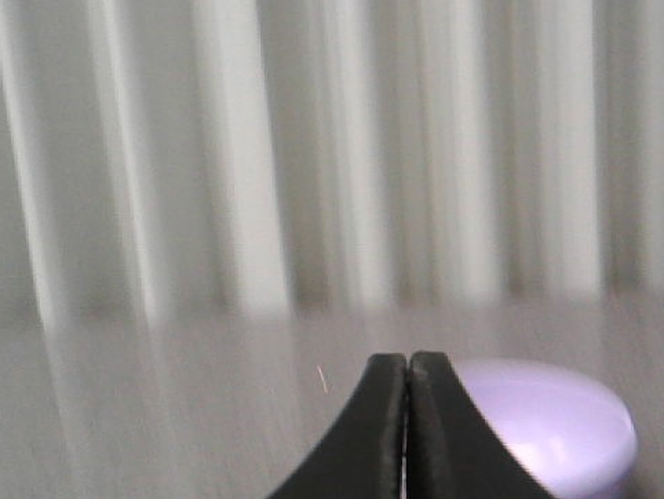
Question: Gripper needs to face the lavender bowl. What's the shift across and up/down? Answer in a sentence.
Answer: To center the lavender bowl on the tool axis, the gripper moves 92mm to the right and 176mm down.

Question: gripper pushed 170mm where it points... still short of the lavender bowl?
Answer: Yes

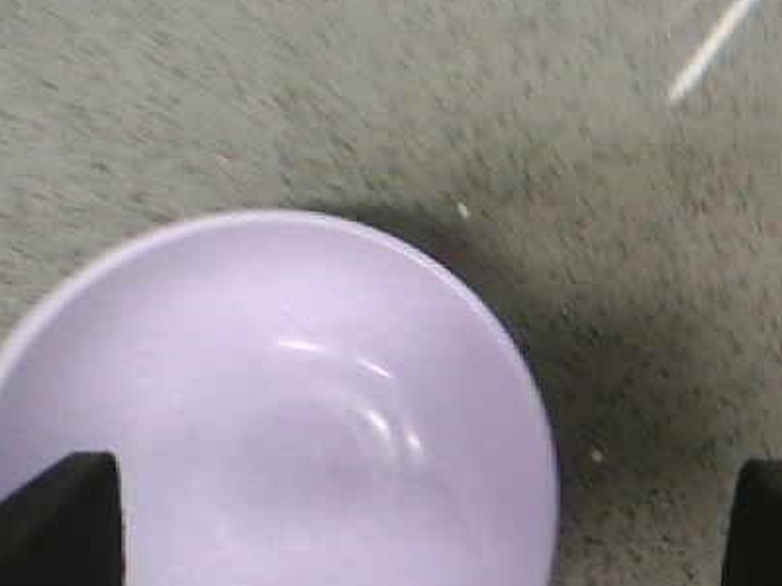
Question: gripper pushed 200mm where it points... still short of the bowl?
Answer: No

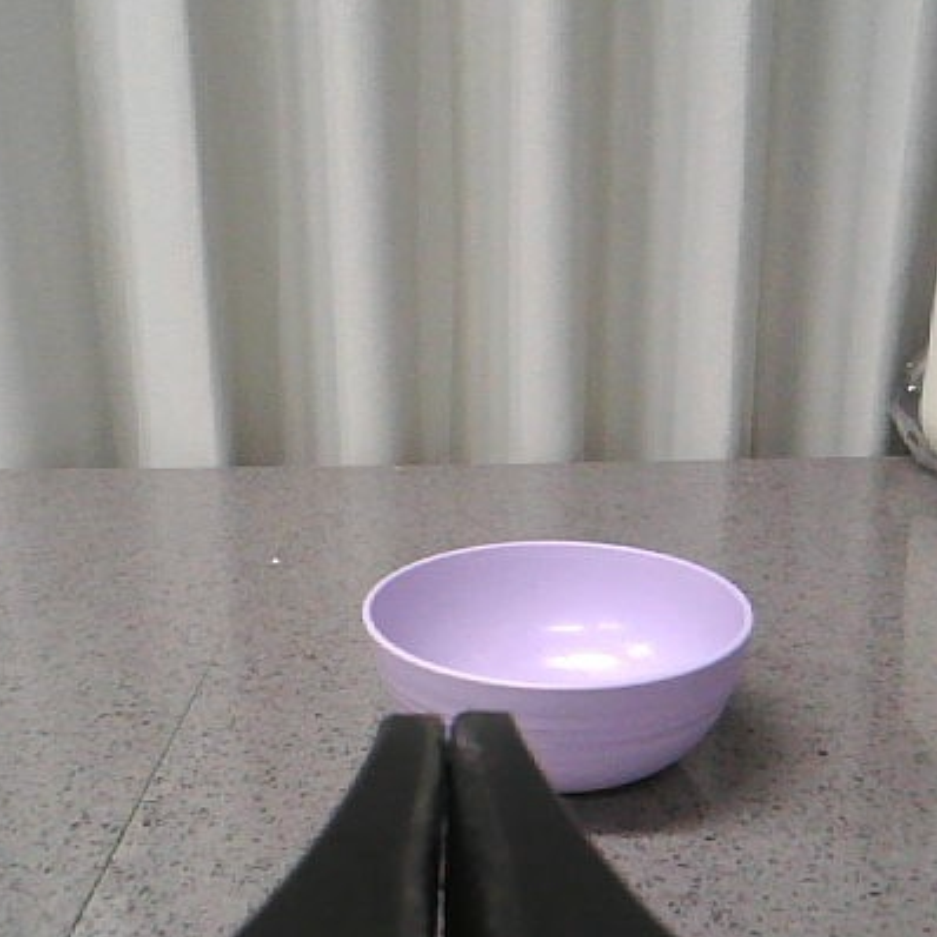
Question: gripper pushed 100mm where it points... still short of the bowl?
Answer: Yes

